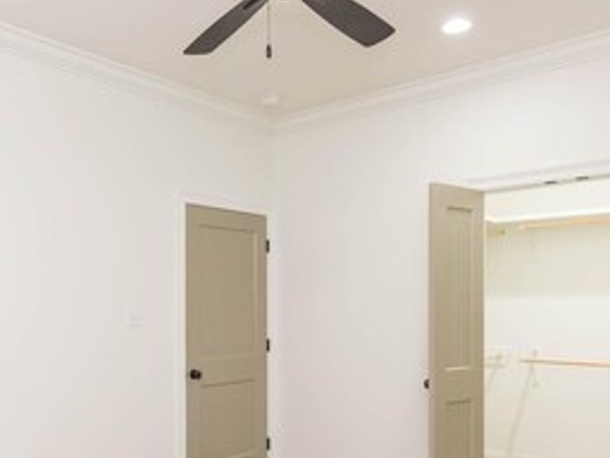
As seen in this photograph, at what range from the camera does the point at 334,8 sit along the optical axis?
8.10 feet

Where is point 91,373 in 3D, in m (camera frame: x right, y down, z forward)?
(-1.31, 0.89, 3.55)

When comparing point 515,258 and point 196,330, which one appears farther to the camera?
point 515,258

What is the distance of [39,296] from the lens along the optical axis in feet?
10.9

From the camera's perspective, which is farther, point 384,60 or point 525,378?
point 525,378

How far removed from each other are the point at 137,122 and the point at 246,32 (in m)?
1.00

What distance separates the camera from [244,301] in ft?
15.4

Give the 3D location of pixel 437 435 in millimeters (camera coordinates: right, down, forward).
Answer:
(758, 1228, 3606)

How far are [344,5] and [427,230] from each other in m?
1.95

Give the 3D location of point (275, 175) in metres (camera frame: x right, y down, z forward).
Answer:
(-0.28, -0.40, 5.12)

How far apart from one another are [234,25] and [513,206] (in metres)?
3.71

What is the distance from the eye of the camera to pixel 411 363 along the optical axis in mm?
4275

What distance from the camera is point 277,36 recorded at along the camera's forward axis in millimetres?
3642

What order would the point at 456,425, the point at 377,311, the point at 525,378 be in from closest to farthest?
1. the point at 456,425
2. the point at 377,311
3. the point at 525,378

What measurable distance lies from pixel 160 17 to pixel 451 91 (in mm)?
1986

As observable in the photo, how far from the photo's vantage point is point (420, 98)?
4466 millimetres

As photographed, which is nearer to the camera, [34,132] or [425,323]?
[34,132]

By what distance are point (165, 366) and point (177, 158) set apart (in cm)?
144

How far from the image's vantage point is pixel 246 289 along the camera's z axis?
4.72 m

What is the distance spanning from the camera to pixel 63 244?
3.49m

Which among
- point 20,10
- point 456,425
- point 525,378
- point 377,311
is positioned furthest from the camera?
point 525,378

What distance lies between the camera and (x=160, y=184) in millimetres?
4172

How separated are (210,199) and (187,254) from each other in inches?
18.8
